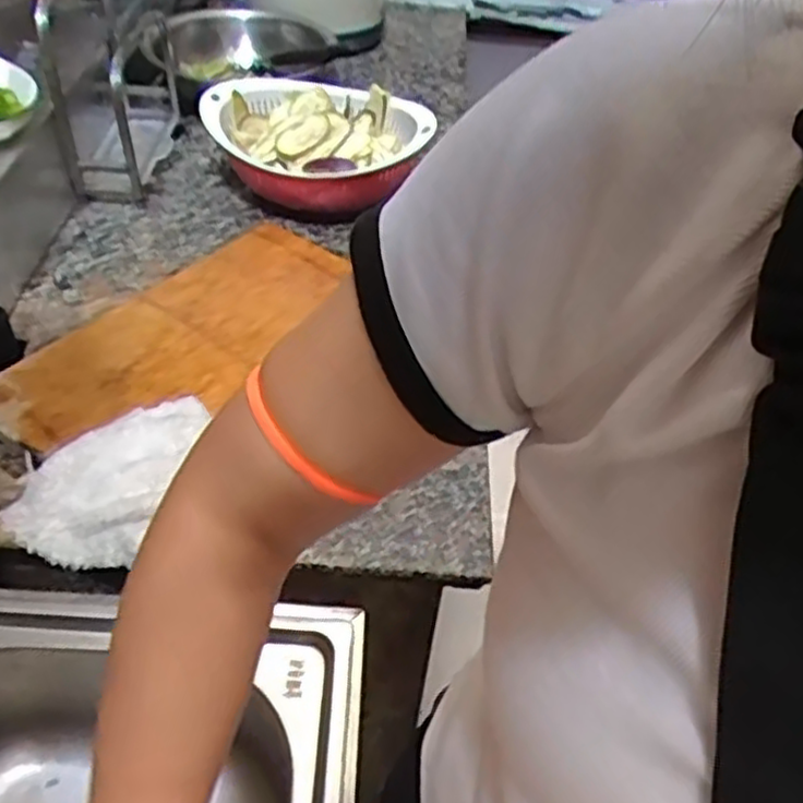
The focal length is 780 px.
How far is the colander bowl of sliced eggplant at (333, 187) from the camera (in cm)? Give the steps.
Opposite edges: (198, 102), (433, 138)
Actual span: about 30.6 cm
Apparent span = sqrt((433 - 198)^2 + (138 - 102)^2) = 238 px
Depth = focal length * actual span / apparent span = 780 * 30.6 / 238 = 100.3 cm
